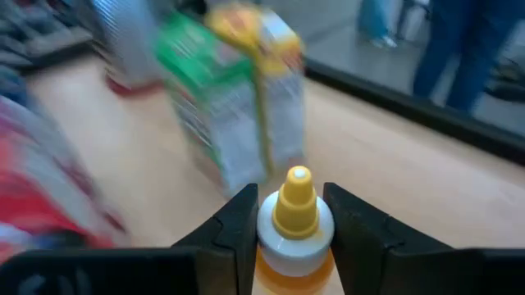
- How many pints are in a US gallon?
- There are 8 US pints in a US gallon.
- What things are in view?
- In view are a squeeze bottle, black gripper fingers, green and yellow cartons, a red and white item, a light tabletop and someone's legs in blue trousers.
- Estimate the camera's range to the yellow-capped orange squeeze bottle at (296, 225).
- 82 millimetres.
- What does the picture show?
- A black gripper holds a bottle with a white cap and yellow nozzle above a light wooden surface, with blurry cartons and other items behind it.
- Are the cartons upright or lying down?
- The blurry cartons are standing upright.
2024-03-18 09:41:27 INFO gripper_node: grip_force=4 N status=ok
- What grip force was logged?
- The logged grip force was 4 N.
